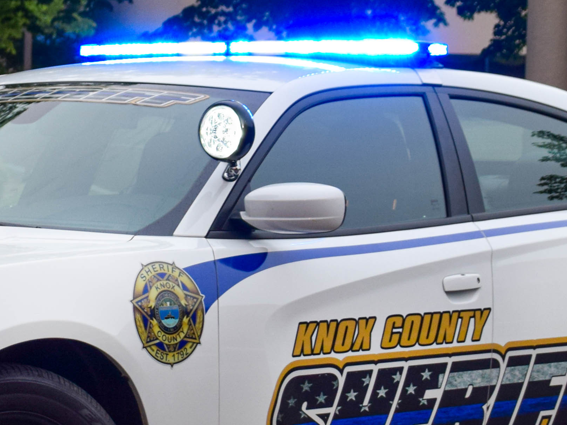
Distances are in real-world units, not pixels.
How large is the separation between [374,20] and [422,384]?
89.1ft

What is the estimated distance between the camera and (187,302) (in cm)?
545

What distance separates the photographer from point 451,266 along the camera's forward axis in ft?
20.2

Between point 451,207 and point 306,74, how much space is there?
0.60 metres

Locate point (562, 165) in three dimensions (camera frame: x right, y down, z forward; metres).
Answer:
(0.91, -0.15, 6.84)

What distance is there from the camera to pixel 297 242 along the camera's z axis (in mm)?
5817

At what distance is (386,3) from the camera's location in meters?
32.9

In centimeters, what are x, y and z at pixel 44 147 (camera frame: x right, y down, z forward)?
(-71, -19, 606)

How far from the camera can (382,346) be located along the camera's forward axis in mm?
5931

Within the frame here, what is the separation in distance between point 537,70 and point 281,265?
1793 cm

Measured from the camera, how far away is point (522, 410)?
20.8ft

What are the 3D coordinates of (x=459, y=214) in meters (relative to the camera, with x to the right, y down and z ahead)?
(0.54, 0.01, 6.35)

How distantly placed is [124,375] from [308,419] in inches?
26.3

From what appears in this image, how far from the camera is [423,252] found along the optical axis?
6.11 metres

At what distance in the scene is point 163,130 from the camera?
6.02 metres

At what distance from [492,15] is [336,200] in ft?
119

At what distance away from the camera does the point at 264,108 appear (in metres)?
6.03

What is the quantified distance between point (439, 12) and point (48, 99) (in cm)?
2836
